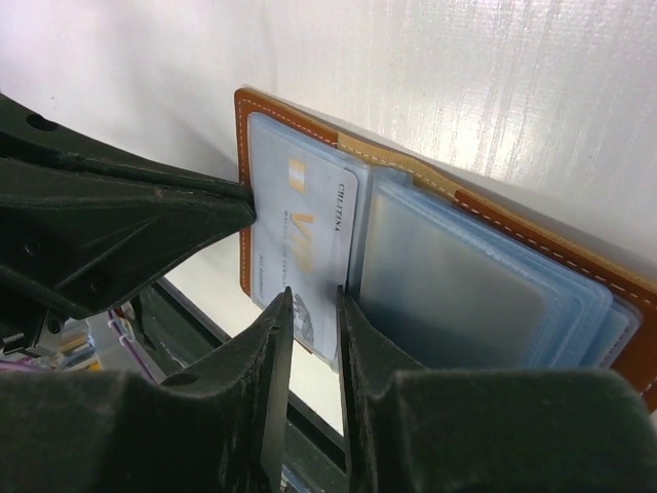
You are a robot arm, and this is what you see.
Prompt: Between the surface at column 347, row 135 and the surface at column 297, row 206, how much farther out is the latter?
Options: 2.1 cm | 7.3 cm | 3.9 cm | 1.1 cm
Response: 2.1 cm

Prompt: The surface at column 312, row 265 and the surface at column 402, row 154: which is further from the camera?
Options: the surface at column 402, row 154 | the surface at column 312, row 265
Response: the surface at column 312, row 265

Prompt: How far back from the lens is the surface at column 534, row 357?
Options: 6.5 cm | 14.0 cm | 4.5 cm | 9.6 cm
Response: 9.6 cm

